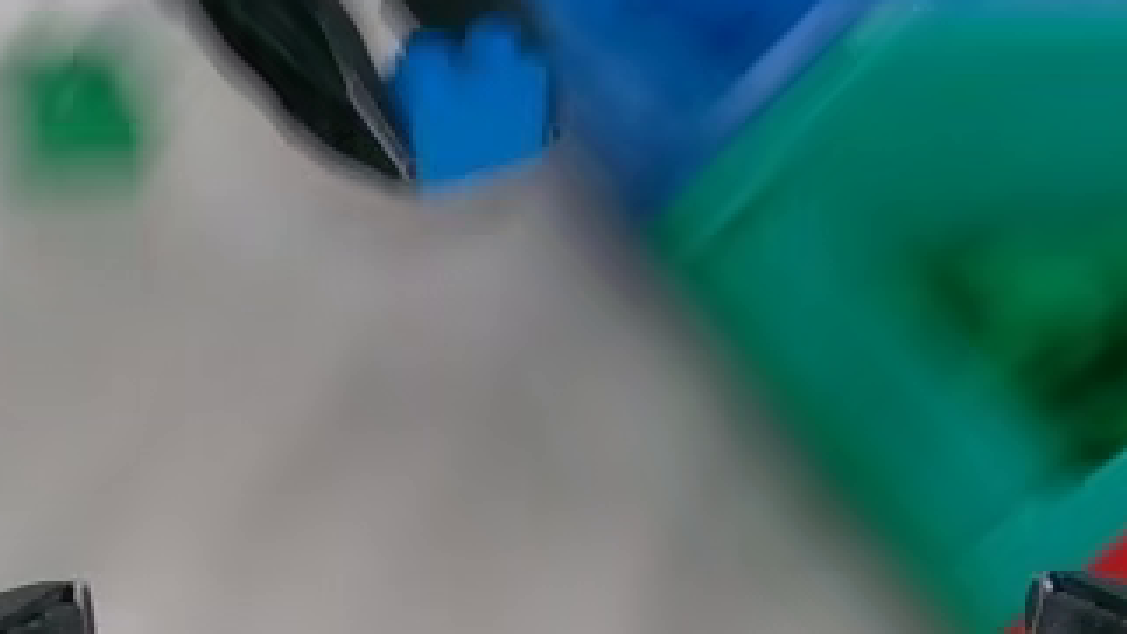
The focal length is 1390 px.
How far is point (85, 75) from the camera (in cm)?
32.3
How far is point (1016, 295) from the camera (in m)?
0.315
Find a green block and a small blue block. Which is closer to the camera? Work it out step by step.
Green block: at (1037, 250), depth: about 35.1 cm
Small blue block: at (477, 92), depth: about 27.3 cm
Comparison: 27.3 < 35.1
Closer to the camera: small blue block
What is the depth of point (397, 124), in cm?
27.1
